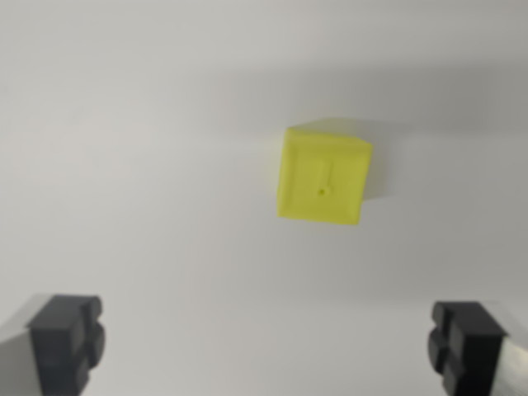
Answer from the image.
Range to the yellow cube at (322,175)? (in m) Approx. 0.270 m
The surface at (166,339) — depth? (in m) Approx. 0.358 m
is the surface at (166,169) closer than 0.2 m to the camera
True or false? False
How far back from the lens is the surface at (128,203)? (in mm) Approx. 326 mm
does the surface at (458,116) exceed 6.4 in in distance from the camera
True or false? True
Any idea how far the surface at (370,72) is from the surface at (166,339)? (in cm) Approx. 27.1 cm
